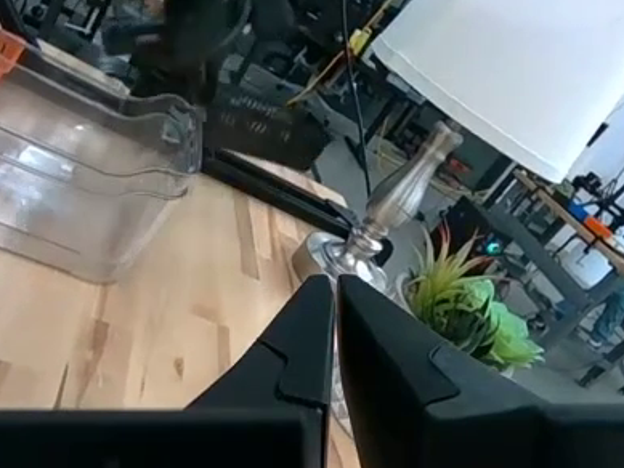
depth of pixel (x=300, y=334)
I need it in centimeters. Around 7.8 centimeters.
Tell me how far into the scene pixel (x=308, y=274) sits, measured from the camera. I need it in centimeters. Approximately 64.8 centimeters.
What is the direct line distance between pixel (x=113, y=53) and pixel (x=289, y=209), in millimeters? About 373 millimeters.
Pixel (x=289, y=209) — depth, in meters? Estimated at 0.796 meters.
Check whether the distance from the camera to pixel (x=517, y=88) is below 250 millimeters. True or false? False.
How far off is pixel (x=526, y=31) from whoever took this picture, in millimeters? Somewhere near 472 millimeters.
